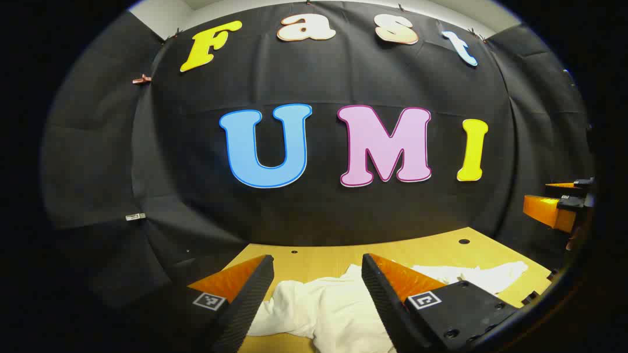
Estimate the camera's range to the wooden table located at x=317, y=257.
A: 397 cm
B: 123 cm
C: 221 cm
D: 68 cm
D
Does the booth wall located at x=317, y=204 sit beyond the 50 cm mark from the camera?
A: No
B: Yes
B
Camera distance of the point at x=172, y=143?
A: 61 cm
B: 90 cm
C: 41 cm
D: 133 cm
A
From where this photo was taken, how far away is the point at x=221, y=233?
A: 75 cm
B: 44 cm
A
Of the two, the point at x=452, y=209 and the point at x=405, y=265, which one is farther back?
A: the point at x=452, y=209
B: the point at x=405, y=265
A
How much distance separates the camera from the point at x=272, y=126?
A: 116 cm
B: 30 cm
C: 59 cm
C
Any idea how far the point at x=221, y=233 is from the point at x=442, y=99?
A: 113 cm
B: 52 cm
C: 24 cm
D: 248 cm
A
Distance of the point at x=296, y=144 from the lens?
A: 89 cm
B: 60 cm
B
